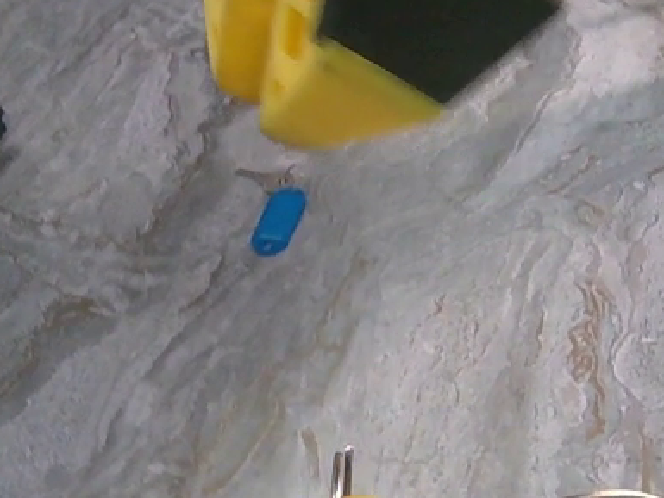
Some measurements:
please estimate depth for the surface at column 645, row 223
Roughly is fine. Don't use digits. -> thirty-two centimetres
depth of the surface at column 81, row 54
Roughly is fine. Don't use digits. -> fifty-seven centimetres
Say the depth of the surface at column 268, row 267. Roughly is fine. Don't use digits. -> thirty-six centimetres
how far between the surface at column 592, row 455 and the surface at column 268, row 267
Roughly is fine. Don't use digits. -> eighteen centimetres
